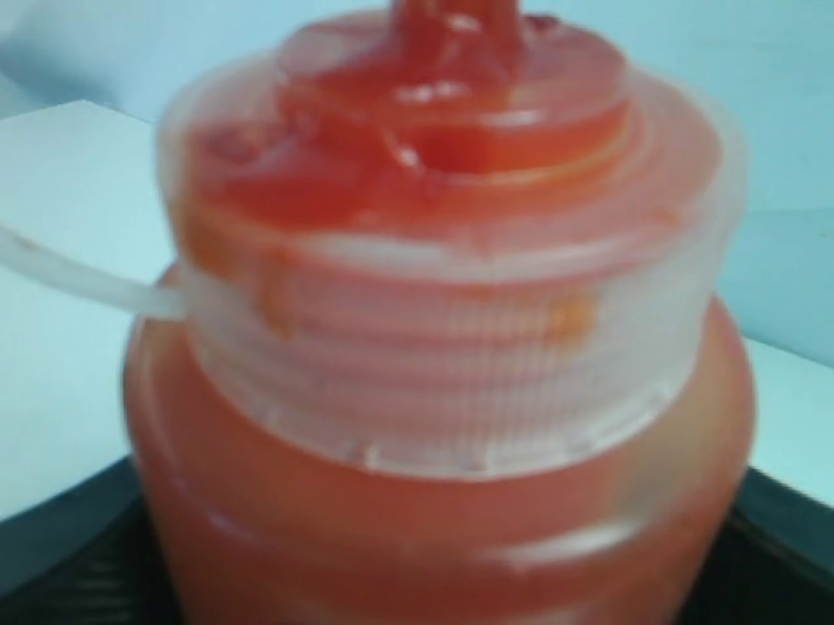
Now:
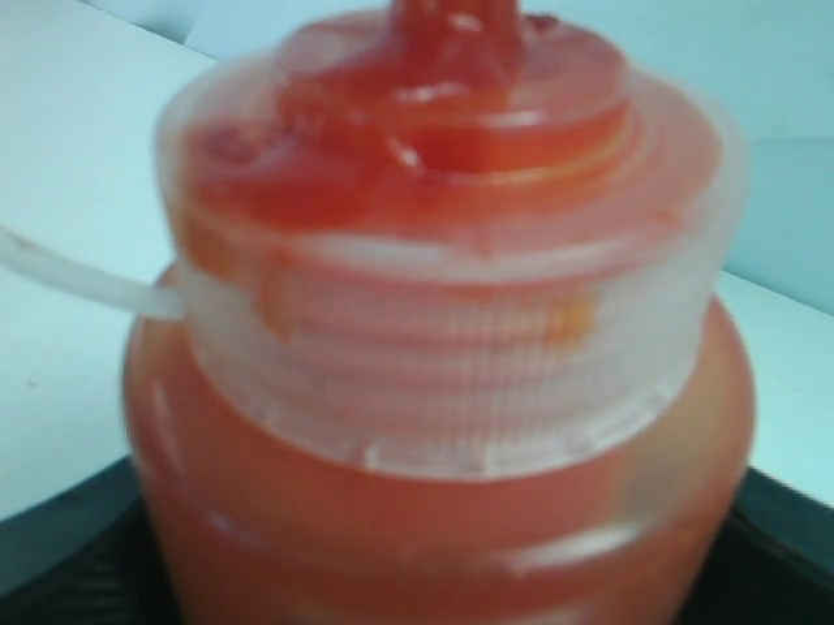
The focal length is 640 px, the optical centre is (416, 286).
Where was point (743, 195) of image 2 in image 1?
[740, 260]
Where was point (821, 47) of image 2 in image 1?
[794, 126]
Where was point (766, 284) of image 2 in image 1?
[773, 341]
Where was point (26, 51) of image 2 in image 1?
[67, 161]
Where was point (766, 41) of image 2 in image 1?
[743, 123]
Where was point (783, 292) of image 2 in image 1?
[790, 348]
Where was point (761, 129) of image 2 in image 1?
[749, 200]
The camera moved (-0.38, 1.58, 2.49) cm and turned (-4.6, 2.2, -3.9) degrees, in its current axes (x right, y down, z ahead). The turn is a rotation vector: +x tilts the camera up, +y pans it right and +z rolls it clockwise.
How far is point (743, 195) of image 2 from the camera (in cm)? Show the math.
In image 1: (740, 260)
Lens distortion: small
With the camera's turn undone = (740, 260) rotated by (4.6, -2.2, 3.9) degrees = (714, 230)
Disparity in y = 230 - 195 = 35 px
Pixels from centre = 230 - 286 = -56 px
Depth = (focal length * move down - pixels from centre * move ahead) / disparity = (640 * 1.58 - (-56) * 2.49) / 35 = (1011.2 - (-139.44)) / 35 = 1150.64 / 35 = 32.9 cm
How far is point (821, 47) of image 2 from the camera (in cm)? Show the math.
In image 1: (794, 126)
Lens distortion: small
With the camera's turn undone = (794, 126) rotated by (4.6, -2.2, 3.9) degrees = (781, 100)
Disparity in y = 100 - 47 = 53 px
Pixels from centre = 100 - 286 = -186 px
Depth = (focal length * move down - pixels from centre * move ahead) / disparity = (640 * 1.58 - (-186) * 2.49) / 53 = (1011.2 - (-463.14)) / 53 = 1474.34 / 53 = 27.8 cm
